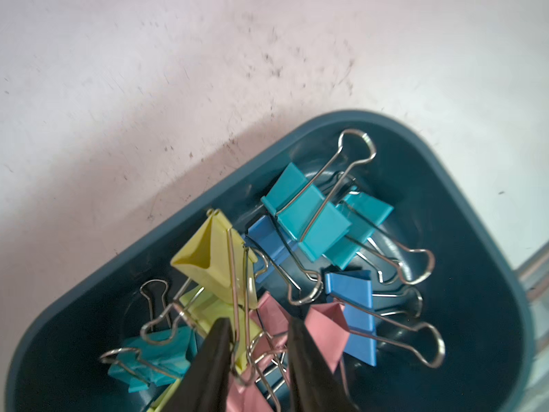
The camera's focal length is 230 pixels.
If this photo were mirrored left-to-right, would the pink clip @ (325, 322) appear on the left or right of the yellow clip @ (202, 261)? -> left
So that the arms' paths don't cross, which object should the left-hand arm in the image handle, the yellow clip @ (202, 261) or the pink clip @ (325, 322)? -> the yellow clip
